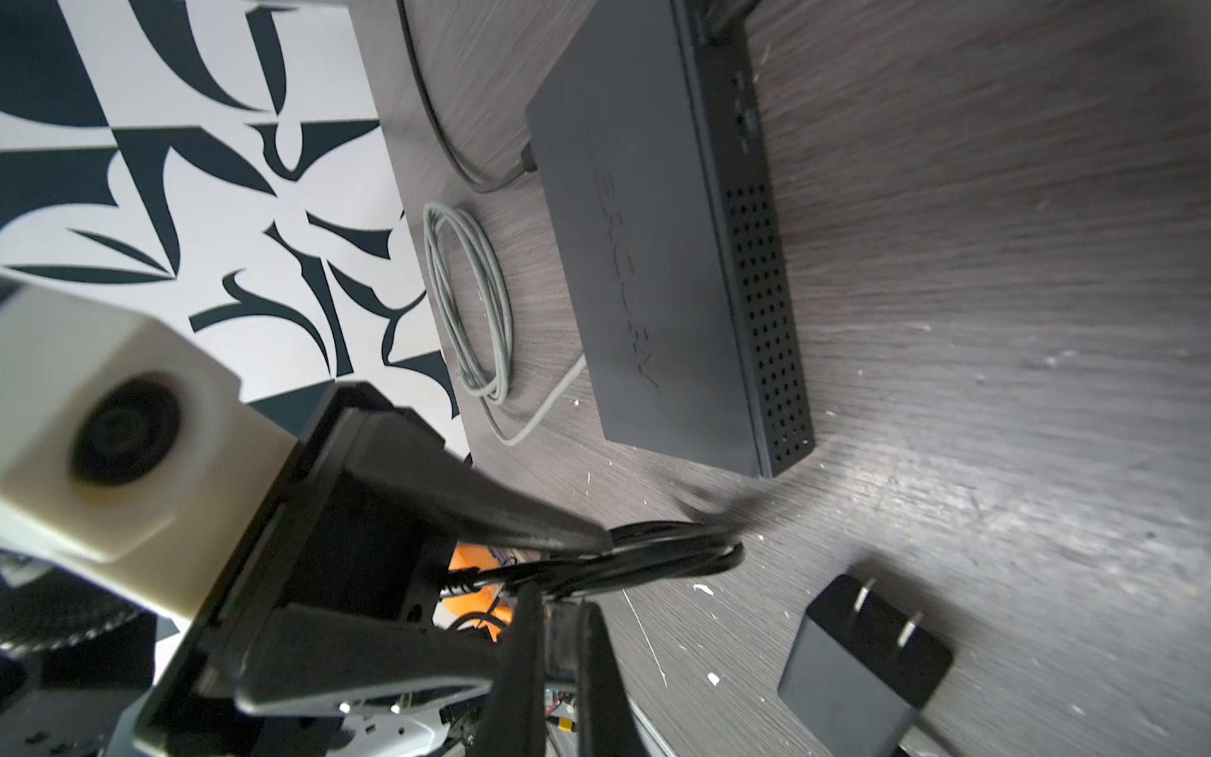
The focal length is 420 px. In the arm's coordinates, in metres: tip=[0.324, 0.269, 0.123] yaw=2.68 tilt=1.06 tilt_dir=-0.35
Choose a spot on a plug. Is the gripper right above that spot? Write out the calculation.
Plug: at (868, 666)
Going straight down, the gripper lands at: (853, 456)
Gap right in the image ≈ 0.033 m
Gap up in the image ≈ -0.043 m
Image right, in the arm's axes = (cos(yaw), sin(yaw)) = (cos(2.68), sin(2.68)) = (-0.895, 0.445)
Image up, in the arm's axes = (-sin(yaw), cos(yaw)) = (-0.445, -0.895)
Move = gap right × image right + gap up × image up = 0.033 × (-0.895, 0.445) + (-0.043) × (-0.445, -0.895) = (-0.010, 0.053) m
Target = tip + move = (0.324, 0.269) + (-0.010, 0.053) = (0.314, 0.322) m
Length of the move = √((-0.010)² + 0.053²) = 0.054 m
Lined up (within 0.02 m)? 0.054 ≥ 0.02, so no
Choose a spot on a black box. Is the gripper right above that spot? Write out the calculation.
Black box: at (641, 114)
Going straight down, the gripper lands at: (853, 456)
Gap right in the image ≈ -0.087 m
Gap up in the image ≈ 0.087 m
Image right, in the arm's axes = (cos(yaw), sin(yaw)) = (cos(2.68), sin(2.68)) = (-0.895, 0.445)
Image up, in the arm's axes = (-sin(yaw), cos(yaw)) = (-0.445, -0.895)
Move = gap right × image right + gap up × image up = -0.087 × (-0.895, 0.445) + 0.087 × (-0.445, -0.895) = (0.039, -0.117) m
Target = tip + move = (0.324, 0.269) + (0.039, -0.117) = (0.363, 0.152) m
Length of the move = √(0.039² + (-0.117)²) = 0.123 m
Lined up (within 0.02 m)? 0.123 ≥ 0.02, so no
